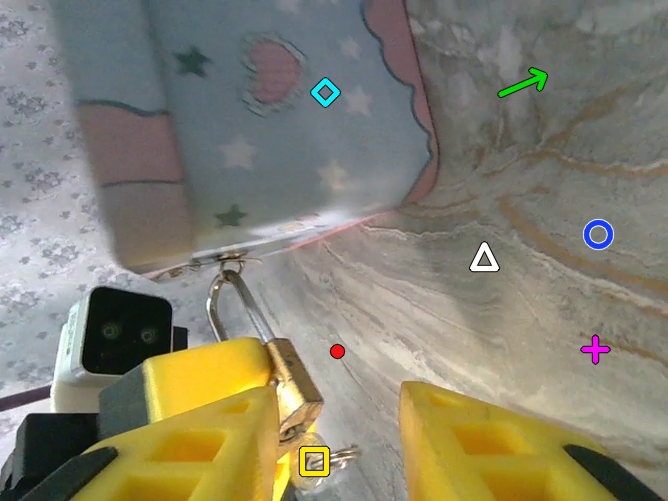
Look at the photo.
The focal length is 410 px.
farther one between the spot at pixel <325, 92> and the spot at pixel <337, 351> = the spot at pixel <337, 351>
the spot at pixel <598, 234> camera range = 66 mm
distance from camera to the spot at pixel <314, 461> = 116 mm
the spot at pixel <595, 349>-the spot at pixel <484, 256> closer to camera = the spot at pixel <595, 349>
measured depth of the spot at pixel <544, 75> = 69 mm
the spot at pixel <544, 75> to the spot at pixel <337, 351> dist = 157 mm
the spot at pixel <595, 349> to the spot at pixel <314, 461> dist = 81 mm
